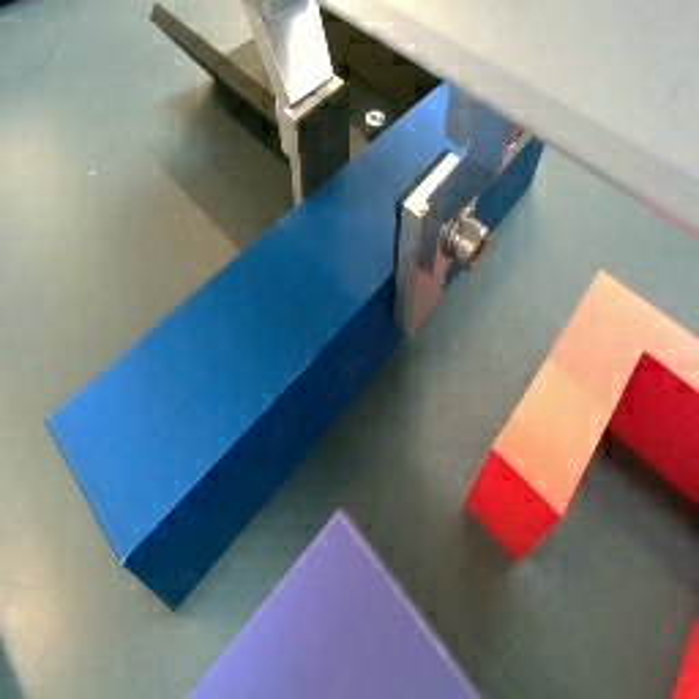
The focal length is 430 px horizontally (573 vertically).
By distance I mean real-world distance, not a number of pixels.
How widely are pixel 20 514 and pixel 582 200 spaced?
0.792 feet

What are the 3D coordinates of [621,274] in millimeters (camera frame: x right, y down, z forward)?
(119, -24, 179)

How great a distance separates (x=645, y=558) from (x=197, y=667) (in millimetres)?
132

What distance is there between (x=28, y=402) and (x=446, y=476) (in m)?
0.14

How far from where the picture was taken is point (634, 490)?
137 millimetres

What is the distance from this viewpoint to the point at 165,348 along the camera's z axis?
0.13 meters

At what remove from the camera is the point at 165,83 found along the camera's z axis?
0.24 m

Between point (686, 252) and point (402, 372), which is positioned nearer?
point (402, 372)

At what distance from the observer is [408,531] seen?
13.0 cm

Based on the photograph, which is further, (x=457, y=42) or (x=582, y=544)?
(x=582, y=544)

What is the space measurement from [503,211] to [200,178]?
14.0cm

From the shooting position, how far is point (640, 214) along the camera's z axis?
0.20 meters

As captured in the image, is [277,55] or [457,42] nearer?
[457,42]

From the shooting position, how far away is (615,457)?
14.2 cm

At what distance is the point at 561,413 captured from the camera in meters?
0.11

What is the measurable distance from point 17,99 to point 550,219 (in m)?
0.28

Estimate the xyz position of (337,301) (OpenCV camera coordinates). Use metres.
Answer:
(-0.001, -0.011, 0.133)

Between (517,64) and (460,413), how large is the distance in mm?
99

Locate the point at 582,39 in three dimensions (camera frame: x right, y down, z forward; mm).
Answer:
(32, -31, 56)

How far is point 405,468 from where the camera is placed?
13.9 centimetres

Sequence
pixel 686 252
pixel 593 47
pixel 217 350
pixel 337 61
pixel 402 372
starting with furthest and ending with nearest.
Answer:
1. pixel 337 61
2. pixel 686 252
3. pixel 402 372
4. pixel 217 350
5. pixel 593 47

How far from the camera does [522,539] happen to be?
0.12m

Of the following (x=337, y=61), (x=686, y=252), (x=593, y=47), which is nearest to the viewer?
(x=593, y=47)
